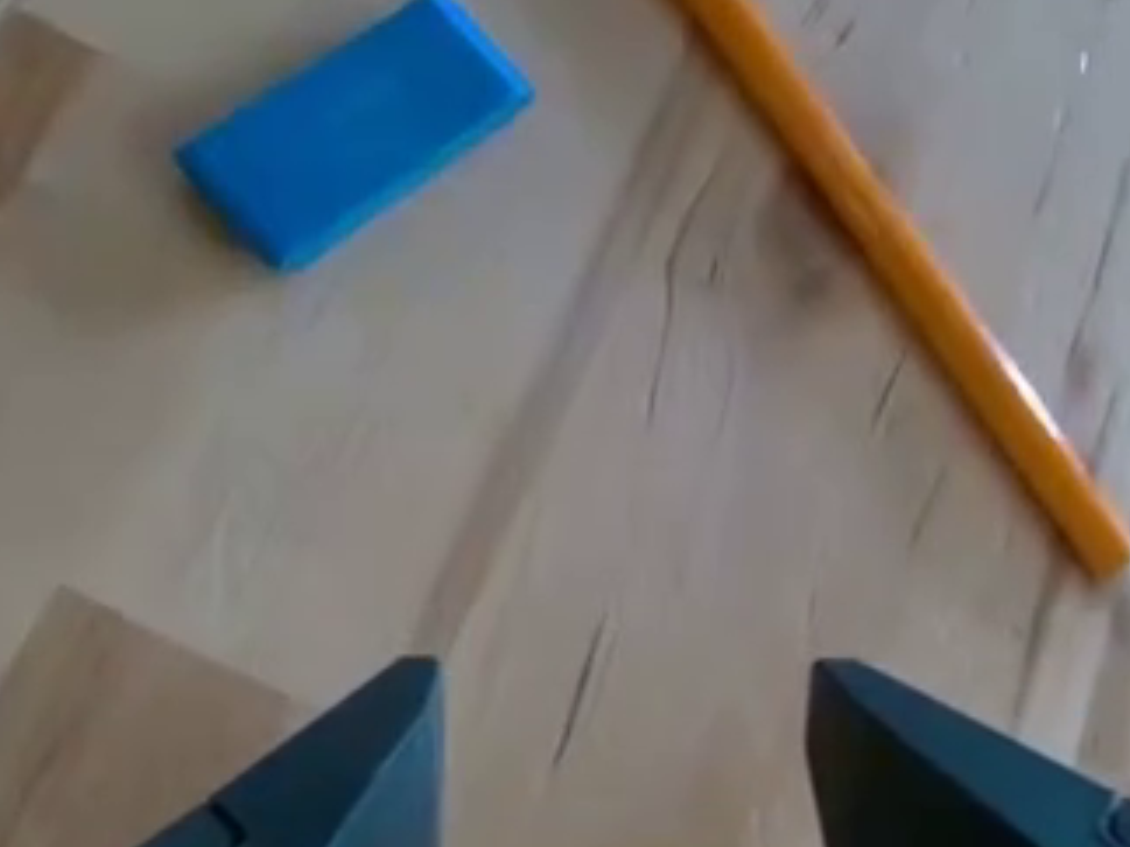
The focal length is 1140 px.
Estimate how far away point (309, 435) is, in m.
0.136
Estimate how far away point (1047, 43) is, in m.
0.195
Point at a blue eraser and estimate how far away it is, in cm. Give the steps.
Pixel: (351, 127)
Endpoints: (310, 64), (405, 198)
Span in pixels = √((405 − 310)² + (198 − 64)²) = 164 px
Physical span ≈ 2.1 cm
Distance = focal length × physical span ÷ span in pixels = 1140 × 2.1 ÷ 164 = 14.6 cm
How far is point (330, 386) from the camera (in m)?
0.139
